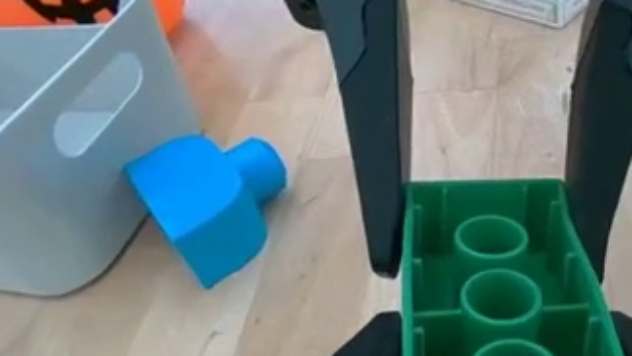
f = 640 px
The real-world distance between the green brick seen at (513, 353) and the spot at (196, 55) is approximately 37 cm.
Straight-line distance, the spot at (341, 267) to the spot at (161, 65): 13 cm.
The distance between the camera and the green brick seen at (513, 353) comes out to 9 cm.
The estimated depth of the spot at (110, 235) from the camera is 30 cm.
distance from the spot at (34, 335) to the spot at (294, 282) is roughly 11 cm
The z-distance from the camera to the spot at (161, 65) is 32 cm.
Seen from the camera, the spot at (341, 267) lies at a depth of 26 cm.
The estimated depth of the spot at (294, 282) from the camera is 26 cm.
